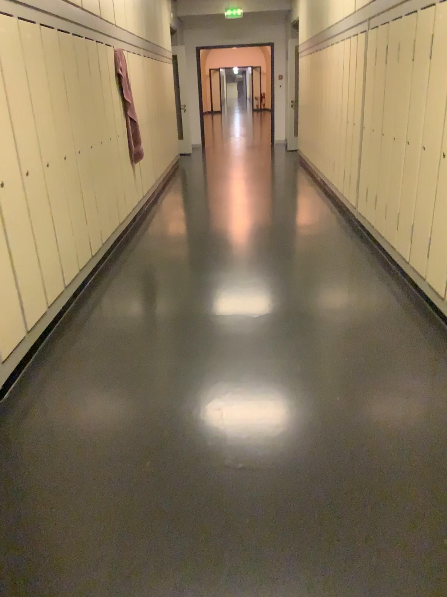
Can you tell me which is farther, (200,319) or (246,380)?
(200,319)

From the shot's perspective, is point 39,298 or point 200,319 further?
point 200,319

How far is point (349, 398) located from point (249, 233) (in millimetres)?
2817

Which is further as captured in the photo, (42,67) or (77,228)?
(77,228)

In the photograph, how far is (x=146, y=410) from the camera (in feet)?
7.62

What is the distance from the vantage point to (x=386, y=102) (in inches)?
150

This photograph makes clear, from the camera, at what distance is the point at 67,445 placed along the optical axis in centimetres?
210

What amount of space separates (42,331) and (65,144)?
127 cm

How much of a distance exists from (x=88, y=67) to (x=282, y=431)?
10.9ft

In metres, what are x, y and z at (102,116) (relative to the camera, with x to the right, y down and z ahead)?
(-1.08, -1.57, 4.45)

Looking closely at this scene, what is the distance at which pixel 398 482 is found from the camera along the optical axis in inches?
71.8

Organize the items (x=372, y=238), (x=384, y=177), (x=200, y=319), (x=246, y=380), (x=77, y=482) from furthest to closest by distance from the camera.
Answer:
(x=372, y=238)
(x=384, y=177)
(x=200, y=319)
(x=246, y=380)
(x=77, y=482)

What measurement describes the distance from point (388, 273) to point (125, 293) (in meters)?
1.99

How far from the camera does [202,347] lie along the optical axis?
112 inches

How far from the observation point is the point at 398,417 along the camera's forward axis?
2.18 meters

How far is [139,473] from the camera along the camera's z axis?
6.35ft

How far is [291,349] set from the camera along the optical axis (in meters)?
2.78

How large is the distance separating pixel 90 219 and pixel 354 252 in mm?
2216

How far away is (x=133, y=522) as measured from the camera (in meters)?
1.72

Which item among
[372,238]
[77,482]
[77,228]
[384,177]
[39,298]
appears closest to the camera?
[77,482]

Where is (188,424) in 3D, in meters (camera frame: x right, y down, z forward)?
(-0.15, 0.59, 2.21)

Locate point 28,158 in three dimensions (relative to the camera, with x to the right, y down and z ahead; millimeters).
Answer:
(-1058, -724, 2699)

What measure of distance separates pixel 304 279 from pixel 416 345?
1130mm
